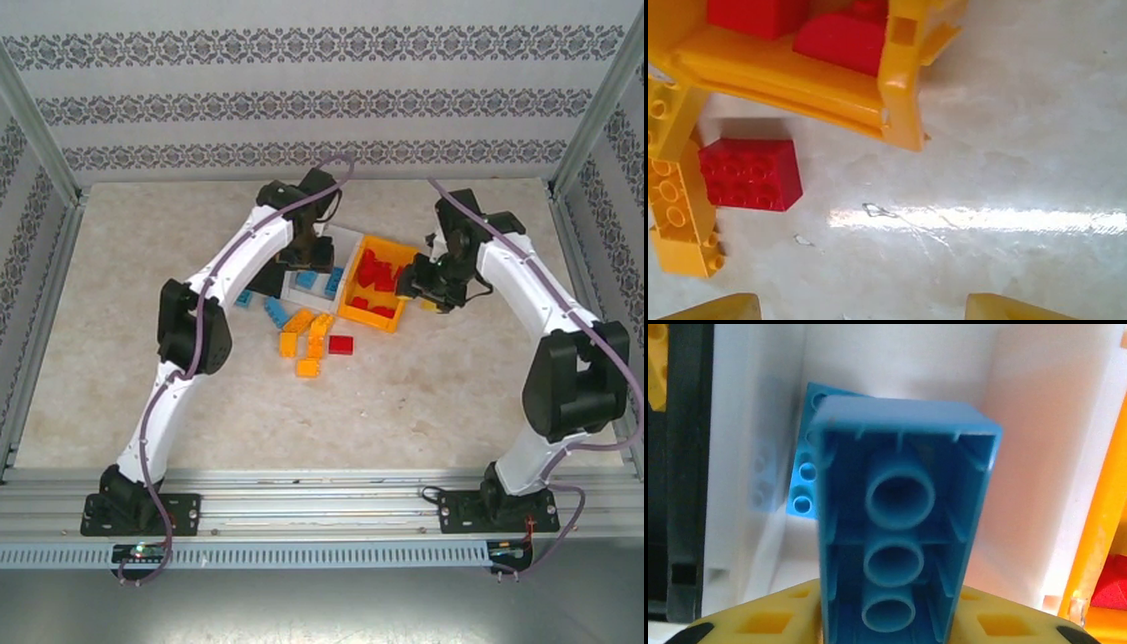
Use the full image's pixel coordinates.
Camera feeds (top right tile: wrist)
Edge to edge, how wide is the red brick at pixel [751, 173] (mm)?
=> 36 mm
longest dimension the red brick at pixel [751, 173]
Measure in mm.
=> 50 mm
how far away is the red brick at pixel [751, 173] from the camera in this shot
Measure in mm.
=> 241 mm
